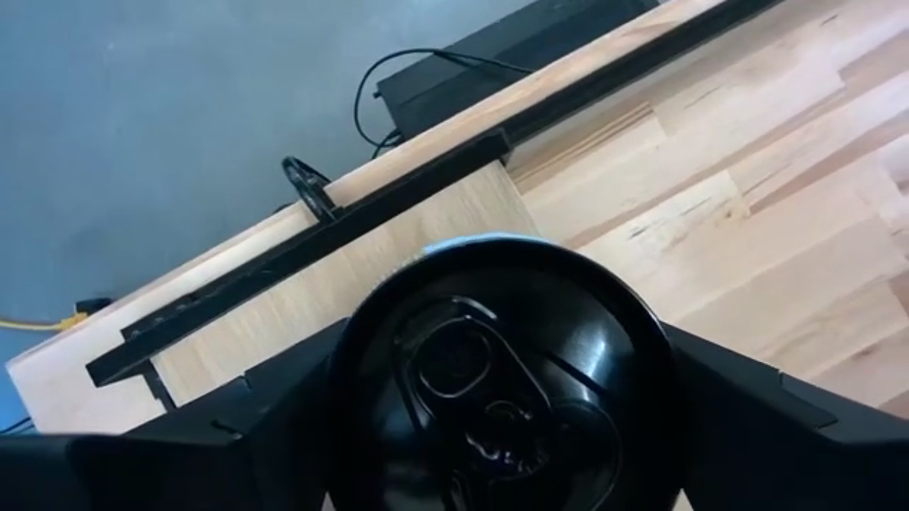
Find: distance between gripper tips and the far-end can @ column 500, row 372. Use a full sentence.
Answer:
The far-end can @ column 500, row 372 sits 0.9 in from the gripper's fingertips.
